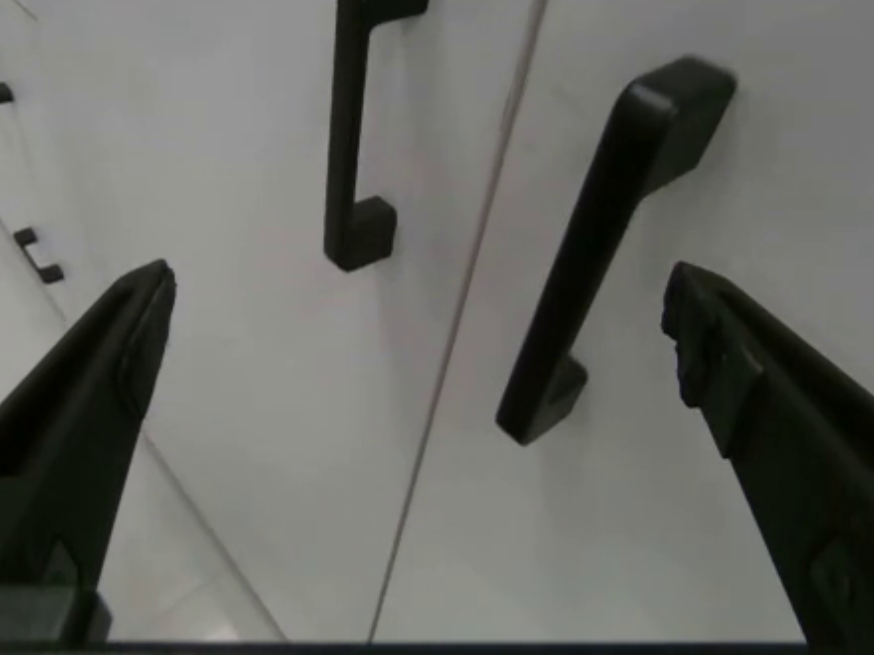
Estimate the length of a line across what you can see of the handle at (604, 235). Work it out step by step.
Real size ≈ 8.7 cm
Endpoints: (507, 432), (693, 59)
Size in pixels = √((693 − 507)² + (432 − 59)²) = 417 px
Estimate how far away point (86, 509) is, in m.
0.084
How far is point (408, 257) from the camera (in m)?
0.194
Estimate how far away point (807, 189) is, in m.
0.105
